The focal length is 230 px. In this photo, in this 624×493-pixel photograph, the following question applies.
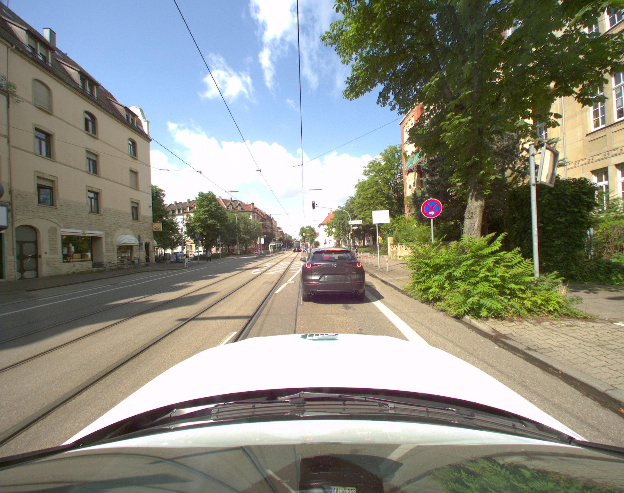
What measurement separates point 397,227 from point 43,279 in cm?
2630

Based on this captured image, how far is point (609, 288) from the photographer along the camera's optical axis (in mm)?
5944

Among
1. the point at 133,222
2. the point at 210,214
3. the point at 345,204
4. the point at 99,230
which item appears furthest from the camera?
the point at 210,214

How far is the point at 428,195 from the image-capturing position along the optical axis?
1210 cm

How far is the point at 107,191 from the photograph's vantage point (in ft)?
72.9

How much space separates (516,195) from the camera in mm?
7737

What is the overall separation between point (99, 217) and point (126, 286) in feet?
45.8

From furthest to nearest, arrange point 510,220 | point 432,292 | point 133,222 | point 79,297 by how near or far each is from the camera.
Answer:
point 133,222 → point 79,297 → point 510,220 → point 432,292

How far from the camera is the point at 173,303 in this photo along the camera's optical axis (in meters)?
6.89

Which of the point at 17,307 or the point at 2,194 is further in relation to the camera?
the point at 2,194

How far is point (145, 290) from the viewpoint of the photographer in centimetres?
1017

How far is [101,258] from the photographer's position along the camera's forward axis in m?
21.3

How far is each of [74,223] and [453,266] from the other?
2643cm

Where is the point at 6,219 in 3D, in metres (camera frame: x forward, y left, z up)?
(10.78, 14.29, 1.14)

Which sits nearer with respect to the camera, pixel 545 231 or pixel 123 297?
pixel 545 231

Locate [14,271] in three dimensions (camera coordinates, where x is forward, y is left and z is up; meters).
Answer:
(14.60, 18.89, -1.63)

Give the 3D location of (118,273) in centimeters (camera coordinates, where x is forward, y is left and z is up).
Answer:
(1946, 1653, -229)

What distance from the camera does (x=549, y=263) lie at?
718cm

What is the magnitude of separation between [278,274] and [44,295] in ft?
35.6

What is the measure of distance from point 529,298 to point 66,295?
56.4 ft

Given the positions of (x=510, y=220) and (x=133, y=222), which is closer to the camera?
(x=510, y=220)

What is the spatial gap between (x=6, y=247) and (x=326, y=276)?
2086 cm

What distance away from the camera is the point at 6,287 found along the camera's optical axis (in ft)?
40.8
